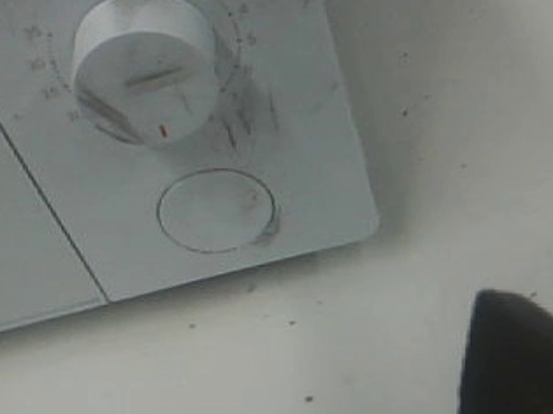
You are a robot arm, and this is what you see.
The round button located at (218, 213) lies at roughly 266 millimeters from the camera.
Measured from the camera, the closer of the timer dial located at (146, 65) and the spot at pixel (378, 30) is the timer dial located at (146, 65).
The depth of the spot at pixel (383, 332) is 279 millimeters.
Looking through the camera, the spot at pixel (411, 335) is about 276 millimeters away.
